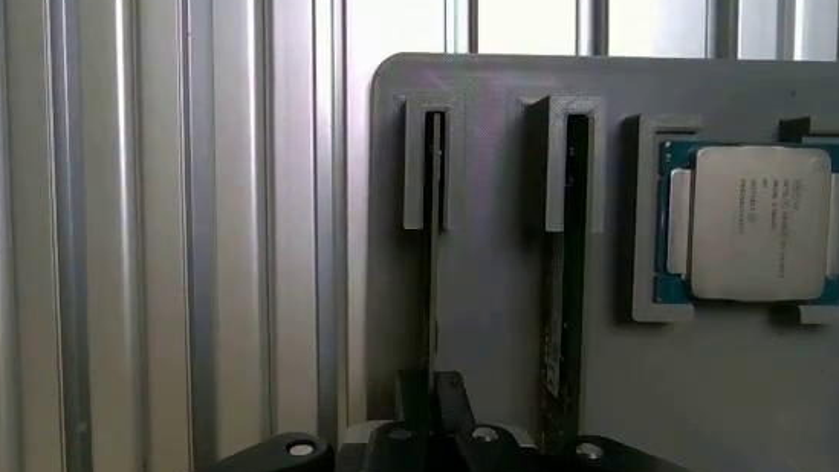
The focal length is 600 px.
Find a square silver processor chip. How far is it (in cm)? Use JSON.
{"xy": [758, 245], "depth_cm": 16.2}
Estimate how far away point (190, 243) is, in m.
0.184
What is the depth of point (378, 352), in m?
0.181
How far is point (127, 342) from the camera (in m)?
0.183
